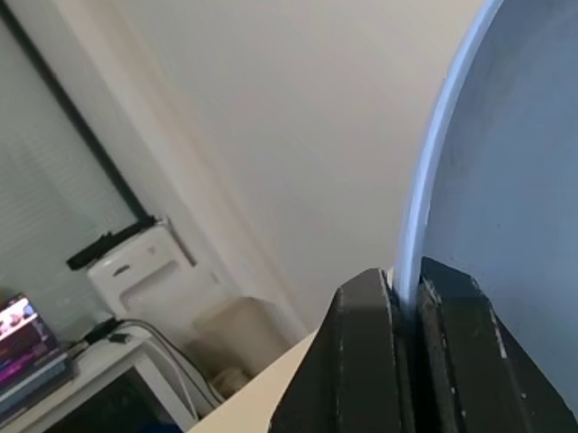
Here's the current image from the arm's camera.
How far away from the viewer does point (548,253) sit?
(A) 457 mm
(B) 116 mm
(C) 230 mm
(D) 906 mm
B
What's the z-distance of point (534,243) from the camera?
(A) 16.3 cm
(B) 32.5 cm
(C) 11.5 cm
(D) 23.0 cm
C
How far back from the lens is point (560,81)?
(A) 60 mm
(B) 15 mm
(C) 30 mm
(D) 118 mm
D
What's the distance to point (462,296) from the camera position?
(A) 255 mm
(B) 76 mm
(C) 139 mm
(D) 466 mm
B
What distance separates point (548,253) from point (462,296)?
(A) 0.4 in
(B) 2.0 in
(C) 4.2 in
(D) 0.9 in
B
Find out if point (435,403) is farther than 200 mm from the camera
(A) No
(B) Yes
A
